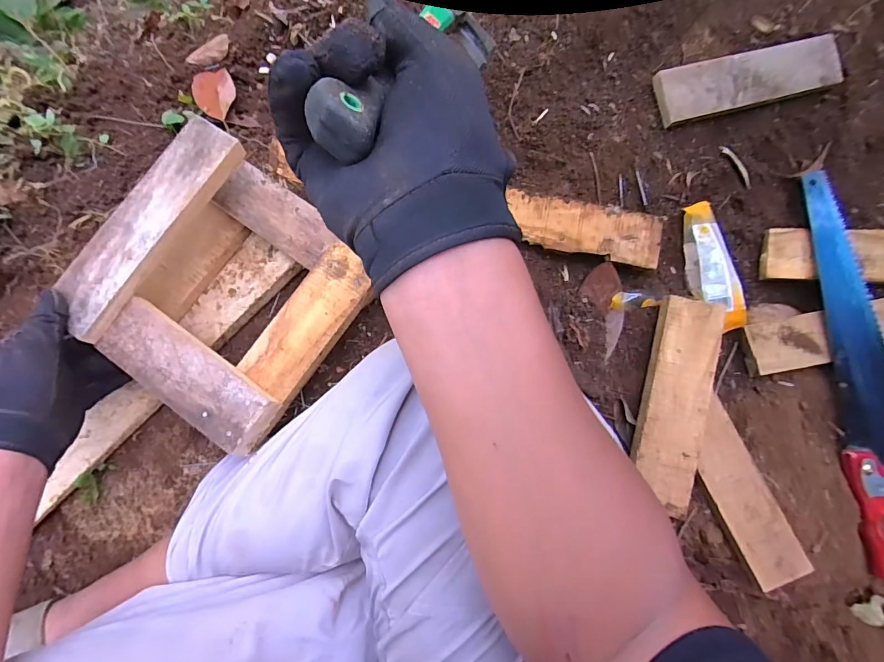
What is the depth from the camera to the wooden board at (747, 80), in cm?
53.0
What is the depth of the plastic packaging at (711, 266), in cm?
51.9
